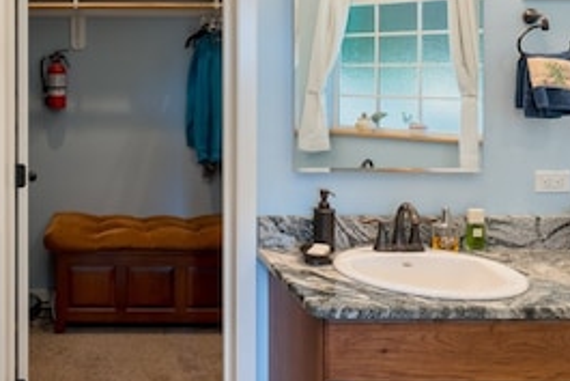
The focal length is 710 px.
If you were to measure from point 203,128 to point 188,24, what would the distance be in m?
0.69

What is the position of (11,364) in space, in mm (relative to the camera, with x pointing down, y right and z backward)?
(608, -947, -2363)

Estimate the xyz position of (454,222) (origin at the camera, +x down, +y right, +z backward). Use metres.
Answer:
(0.10, 0.53, -2.46)

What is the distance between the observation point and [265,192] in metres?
2.37

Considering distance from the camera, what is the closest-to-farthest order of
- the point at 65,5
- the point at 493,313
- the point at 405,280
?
the point at 493,313
the point at 405,280
the point at 65,5

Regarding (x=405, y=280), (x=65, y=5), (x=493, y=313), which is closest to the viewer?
(x=493, y=313)

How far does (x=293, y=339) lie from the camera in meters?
2.08

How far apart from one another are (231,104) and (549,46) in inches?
41.3

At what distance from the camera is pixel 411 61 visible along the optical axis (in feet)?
7.85

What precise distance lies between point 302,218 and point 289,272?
37cm

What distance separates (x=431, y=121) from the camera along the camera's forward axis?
7.99 feet

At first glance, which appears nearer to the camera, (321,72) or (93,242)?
(321,72)

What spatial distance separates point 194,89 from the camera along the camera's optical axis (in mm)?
4310

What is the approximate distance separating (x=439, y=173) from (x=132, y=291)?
2117mm

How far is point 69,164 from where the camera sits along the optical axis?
4339 millimetres

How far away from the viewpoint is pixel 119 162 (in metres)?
4.40

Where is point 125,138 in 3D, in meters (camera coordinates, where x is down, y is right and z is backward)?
(-0.33, -1.02, -4.39)

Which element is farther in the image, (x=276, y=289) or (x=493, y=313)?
(x=276, y=289)

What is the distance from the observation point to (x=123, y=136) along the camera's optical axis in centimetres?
438

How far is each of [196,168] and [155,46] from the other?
825 mm

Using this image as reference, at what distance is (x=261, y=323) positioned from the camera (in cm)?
241

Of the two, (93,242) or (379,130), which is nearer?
(379,130)

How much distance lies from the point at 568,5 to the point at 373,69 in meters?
0.67
